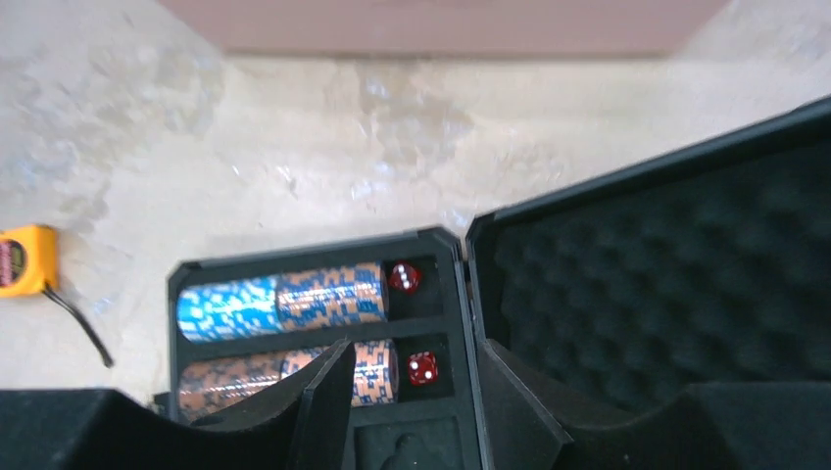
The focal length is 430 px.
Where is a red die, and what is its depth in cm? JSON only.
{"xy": [422, 367], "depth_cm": 27.9}
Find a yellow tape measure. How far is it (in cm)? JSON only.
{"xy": [29, 242], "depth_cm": 35.0}
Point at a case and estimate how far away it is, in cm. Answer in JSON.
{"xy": [642, 281], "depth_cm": 20.8}
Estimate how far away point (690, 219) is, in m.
0.191
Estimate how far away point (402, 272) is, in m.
0.289
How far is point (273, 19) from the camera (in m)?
0.314
